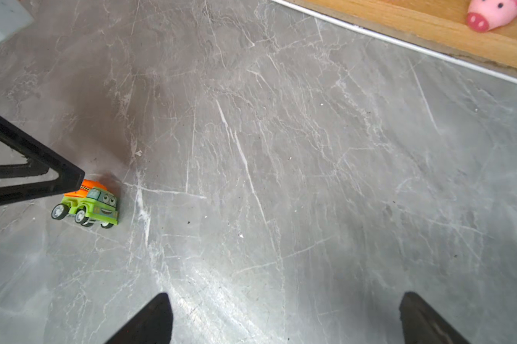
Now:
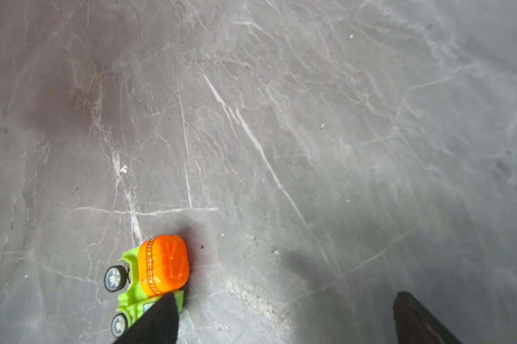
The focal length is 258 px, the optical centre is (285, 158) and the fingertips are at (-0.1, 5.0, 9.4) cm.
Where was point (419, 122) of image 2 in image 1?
[349, 171]
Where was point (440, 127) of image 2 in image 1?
[360, 177]
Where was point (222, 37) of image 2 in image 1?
[236, 77]
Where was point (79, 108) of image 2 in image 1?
[110, 96]
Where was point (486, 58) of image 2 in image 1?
[395, 142]
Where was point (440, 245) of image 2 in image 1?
[344, 249]
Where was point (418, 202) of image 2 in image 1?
[337, 220]
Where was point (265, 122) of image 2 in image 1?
[253, 146]
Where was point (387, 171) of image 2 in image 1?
[324, 197]
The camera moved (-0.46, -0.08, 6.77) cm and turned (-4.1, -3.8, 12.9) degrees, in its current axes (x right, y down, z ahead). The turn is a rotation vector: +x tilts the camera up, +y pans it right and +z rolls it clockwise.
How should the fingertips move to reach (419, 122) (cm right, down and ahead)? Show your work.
In image 1: (349, 171)
Lens distortion: small
With the camera's turn undone = (349, 171) rotated by (4.1, 3.8, -12.9) degrees = (367, 136)
Disparity in x = 367 - 419 = -52 px
Pixels from centre = 367 - 285 = 82 px
Depth = (focal length * move right - pixels from centre * move ahead) / disparity = (258 * (-0.46) - 82 * 6.77) / (-52) = (-118.68 - 555.14) / (-52) = -673.82 / (-52) = 13.0 cm
Right of the camera = (x - centre x) * depth / focal length = (419 - 285) * 13.0 / 258 = 6.8 cm
Down from the camera = (y - centre y) * depth / focal length = (122 - 158) * 13.0 / 258 = -1.8 cm
From the fingertips = (right, down, depth) - fingertips = (6.8, -1.8, 13.0) - (-0.1, 5.0, 9.4) = (6.9, -6.8, 3.6) cm
Would the fingertips close on that exact spot? no
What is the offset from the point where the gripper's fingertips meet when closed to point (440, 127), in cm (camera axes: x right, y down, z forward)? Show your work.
In image 1: (360, 177)
Lens distortion: small
With the camera's turn undone = (360, 177) rotated by (4.1, 3.8, -12.9) degrees = (379, 139)
Disparity in x = 379 - 440 = -61 px
Pixels from centre = 379 - 285 = 94 px
Depth = (focal length * move right - pixels from centre * move ahead) / disparity = (258 * (-0.46) - 94 * 6.77) / (-61) = (-118.68 - 636.38) / (-61) = -755.06 / (-61) = 12.4 cm
Right of the camera = (x - centre x) * depth / focal length = (440 - 285) * 12.4 / 258 = 7.4 cm
Down from the camera = (y - centre y) * depth / focal length = (127 - 158) * 12.4 / 258 = -1.5 cm
From the fingertips = (right, down, depth) - fingertips = (7.4, -1.5, 12.4) - (-0.1, 5.0, 9.4) = (7.5, -6.5, 3.0) cm
Would the fingertips close on that exact spot? no
